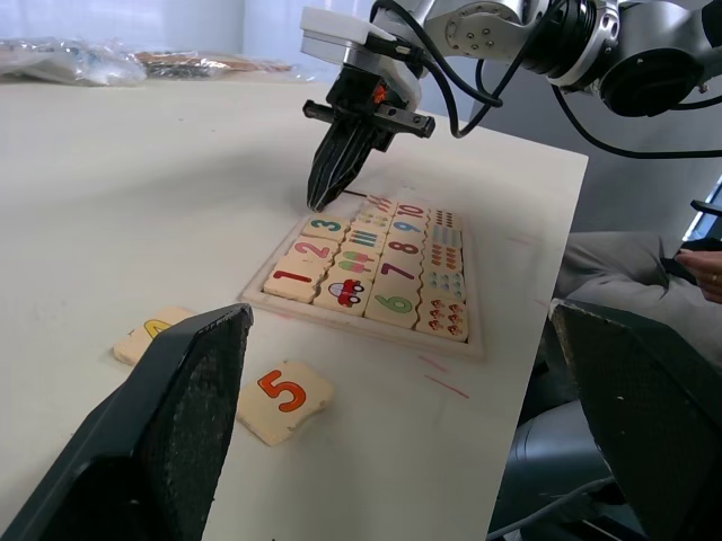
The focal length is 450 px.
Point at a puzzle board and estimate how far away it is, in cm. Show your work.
Location: (385, 271)
Endpoints: (283, 240), (476, 290)
Apparent size = sqrt((476 - 283)^2 + (290 - 240)^2) = 199 px
True size ≈ 12.6 cm
Depth = focal length * true size / apparent size = 450 * 12.6 / 199 = 28.5 cm
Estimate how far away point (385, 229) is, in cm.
32.9
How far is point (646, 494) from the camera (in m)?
0.070
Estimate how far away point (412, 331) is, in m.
0.229
